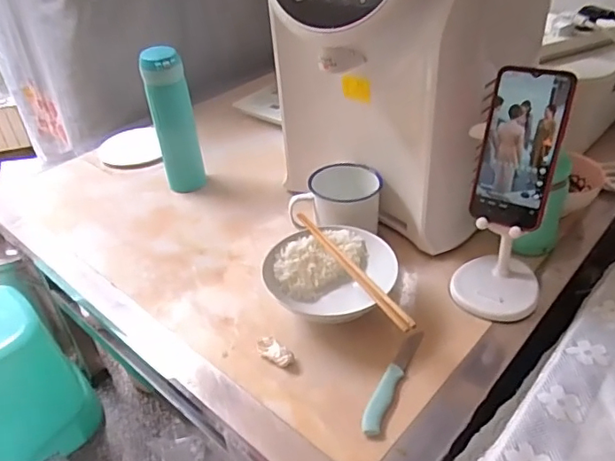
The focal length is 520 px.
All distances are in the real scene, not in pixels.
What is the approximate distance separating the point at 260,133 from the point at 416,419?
2.093 feet

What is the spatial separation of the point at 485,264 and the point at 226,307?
1.068 feet

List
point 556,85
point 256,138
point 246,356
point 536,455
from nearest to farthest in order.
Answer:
point 536,455
point 556,85
point 246,356
point 256,138

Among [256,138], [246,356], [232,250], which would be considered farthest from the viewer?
[256,138]

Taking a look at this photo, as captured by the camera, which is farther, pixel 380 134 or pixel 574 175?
pixel 574 175

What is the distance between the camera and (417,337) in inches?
23.17

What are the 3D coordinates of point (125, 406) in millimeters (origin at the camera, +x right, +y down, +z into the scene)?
(-406, 392, 1168)

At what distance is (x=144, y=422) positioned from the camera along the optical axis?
1130 mm

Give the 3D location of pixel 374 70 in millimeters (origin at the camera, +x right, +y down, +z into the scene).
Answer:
(79, -190, 622)

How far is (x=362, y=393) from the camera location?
0.535m

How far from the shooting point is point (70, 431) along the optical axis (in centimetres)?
106.0

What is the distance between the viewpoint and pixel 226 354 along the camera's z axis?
589mm

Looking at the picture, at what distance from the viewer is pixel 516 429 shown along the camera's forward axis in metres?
0.466

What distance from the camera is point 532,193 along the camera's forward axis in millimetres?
547

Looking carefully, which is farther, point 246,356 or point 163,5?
point 163,5

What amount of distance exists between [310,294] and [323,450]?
19.2cm

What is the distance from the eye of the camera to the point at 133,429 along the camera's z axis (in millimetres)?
1115

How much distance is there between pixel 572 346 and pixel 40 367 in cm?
93.7

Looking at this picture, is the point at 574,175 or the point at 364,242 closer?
the point at 364,242

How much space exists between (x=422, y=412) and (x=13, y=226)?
69.3 centimetres

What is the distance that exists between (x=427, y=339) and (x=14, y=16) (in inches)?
45.34

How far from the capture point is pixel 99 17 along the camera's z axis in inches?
42.18

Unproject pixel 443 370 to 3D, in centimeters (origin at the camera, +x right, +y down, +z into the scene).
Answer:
(14.3, 14.7, 55.2)
